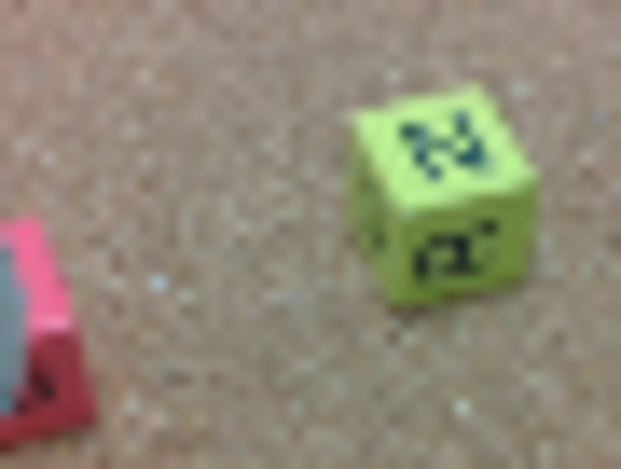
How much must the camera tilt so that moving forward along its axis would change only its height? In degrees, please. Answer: 42
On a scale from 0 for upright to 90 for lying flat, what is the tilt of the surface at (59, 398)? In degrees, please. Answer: 4
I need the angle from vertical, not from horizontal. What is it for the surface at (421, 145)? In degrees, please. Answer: 89
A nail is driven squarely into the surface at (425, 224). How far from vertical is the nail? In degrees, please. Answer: 84
